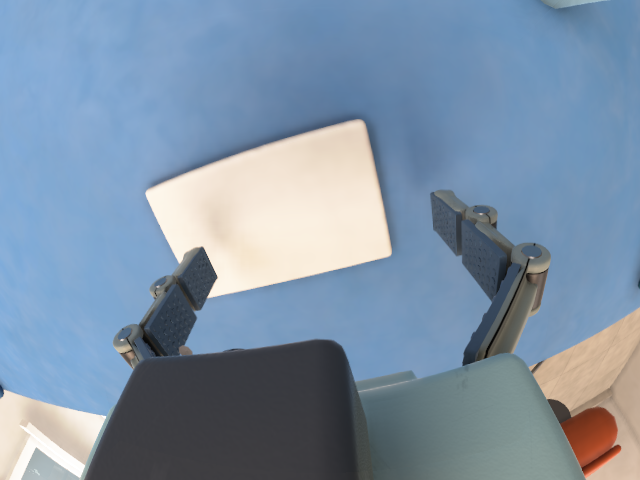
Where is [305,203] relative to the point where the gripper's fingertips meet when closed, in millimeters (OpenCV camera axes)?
(-8, -22, 19)

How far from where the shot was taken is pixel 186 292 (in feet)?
0.489

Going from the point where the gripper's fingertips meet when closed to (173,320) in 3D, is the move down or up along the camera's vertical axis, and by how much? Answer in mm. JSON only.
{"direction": "down", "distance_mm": 40}

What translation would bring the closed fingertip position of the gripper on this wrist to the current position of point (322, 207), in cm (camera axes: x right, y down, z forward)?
(0.3, -2.0, 2.0)

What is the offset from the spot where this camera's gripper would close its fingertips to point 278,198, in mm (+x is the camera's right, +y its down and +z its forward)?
(-25, -25, 17)

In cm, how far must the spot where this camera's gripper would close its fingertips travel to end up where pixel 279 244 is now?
4.2

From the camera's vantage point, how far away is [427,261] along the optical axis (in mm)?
225

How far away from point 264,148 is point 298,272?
3.61 inches

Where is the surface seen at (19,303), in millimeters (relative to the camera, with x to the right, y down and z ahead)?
(-422, 89, 256)

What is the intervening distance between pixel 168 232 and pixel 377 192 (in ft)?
0.497

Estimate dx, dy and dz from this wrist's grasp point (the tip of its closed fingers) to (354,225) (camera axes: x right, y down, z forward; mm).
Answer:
(25, -8, 26)

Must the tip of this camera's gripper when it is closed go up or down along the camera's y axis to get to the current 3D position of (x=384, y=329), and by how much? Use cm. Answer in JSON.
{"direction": "down", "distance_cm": 8.3}

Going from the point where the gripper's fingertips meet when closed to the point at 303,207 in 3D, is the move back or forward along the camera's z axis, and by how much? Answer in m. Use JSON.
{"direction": "forward", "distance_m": 0.020}

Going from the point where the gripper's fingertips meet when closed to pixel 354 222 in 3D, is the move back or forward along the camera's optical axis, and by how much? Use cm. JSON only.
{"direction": "forward", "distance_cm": 2.5}

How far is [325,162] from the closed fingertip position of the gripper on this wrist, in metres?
0.047

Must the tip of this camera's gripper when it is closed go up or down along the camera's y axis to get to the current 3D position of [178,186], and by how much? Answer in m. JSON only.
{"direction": "up", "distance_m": 0.035}

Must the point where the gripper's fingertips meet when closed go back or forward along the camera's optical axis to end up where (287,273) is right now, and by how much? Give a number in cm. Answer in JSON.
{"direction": "forward", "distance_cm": 4.4}

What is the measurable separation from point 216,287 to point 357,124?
158 mm

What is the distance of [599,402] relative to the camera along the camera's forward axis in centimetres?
190.5

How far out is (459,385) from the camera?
42mm
